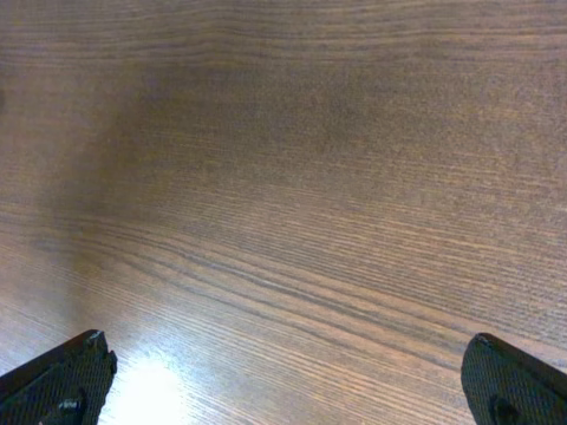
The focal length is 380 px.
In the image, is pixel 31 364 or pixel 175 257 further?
pixel 175 257

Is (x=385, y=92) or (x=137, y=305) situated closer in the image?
(x=385, y=92)

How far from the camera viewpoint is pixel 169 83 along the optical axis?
301 mm

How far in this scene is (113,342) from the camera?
29.7cm

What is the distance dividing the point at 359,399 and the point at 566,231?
0.139 m

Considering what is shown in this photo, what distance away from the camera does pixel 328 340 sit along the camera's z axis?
0.227 metres

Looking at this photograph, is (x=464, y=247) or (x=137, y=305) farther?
(x=137, y=305)

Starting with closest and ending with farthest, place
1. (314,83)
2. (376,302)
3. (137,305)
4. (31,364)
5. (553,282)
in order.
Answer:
(31,364), (553,282), (376,302), (314,83), (137,305)

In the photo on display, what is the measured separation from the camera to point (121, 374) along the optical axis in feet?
0.955

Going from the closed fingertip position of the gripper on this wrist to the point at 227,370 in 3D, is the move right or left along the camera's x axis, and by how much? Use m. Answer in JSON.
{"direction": "left", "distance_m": 0.038}

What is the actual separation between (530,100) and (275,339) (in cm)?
19.7

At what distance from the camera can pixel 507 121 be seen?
19.9 cm

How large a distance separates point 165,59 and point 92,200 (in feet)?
0.431

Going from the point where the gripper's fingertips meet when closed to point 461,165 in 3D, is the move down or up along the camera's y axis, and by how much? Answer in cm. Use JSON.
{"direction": "up", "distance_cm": 6.0}

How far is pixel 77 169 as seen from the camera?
0.336m

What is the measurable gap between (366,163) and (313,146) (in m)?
0.036

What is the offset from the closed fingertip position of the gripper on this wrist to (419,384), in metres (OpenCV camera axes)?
(0.072, 0.057, 0.109)

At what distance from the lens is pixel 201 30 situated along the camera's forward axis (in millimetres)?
292

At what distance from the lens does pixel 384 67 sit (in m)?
0.230

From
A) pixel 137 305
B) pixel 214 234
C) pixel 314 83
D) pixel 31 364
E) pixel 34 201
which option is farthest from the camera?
pixel 34 201

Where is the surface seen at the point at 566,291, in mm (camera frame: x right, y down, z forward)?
(136, 38, 181)

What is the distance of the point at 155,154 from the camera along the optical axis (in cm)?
29.9

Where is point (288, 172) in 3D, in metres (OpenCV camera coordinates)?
(0.004, -0.026, 0.249)

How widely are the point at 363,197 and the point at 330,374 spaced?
0.106m

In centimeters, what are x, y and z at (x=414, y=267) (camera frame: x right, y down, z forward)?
(7.2, 3.0, 21.1)

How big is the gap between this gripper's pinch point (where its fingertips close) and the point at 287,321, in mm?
148

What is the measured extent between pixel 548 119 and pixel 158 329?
0.276 meters
